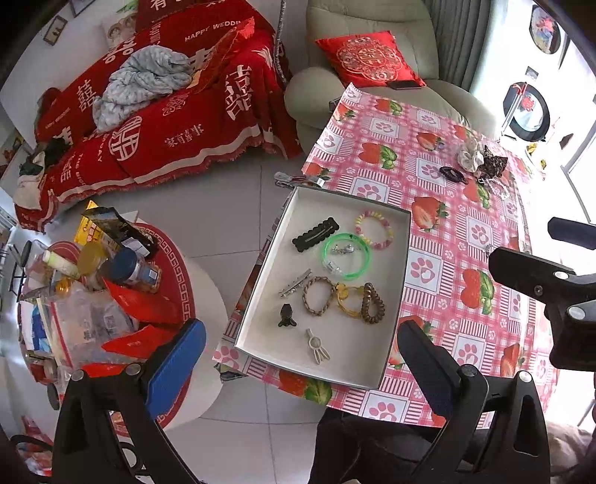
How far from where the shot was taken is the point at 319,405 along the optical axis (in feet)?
2.436

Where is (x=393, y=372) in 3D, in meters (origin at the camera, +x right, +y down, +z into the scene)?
(0.143, 0.180, 0.299)

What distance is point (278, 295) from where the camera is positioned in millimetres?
354

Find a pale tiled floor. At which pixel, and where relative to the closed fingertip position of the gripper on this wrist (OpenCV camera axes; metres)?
(209, 208), offset (-0.469, -0.274, 0.970)

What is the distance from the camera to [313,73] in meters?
0.774

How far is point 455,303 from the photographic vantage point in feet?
1.070

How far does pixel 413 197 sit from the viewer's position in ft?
1.358

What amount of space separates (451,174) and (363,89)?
648 millimetres

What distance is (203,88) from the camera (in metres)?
0.830

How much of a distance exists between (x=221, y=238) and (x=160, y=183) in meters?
0.660

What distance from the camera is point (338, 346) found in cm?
31.6

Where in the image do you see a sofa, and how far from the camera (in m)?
(156,111), 0.844 m

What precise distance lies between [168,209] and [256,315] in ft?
3.590

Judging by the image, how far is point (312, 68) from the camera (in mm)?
812

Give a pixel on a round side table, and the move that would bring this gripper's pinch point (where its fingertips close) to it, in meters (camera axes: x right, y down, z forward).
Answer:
(201, 298), offset (-0.291, 0.092, 0.493)

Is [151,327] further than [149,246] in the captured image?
No

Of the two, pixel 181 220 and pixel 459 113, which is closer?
pixel 459 113

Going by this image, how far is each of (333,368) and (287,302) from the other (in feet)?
0.405

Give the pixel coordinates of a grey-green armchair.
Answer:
(372, 13)

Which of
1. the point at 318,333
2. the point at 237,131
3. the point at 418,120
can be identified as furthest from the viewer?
the point at 237,131

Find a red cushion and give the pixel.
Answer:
(367, 60)

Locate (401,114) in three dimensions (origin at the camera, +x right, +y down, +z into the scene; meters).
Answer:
(0.293, -0.407, 0.532)
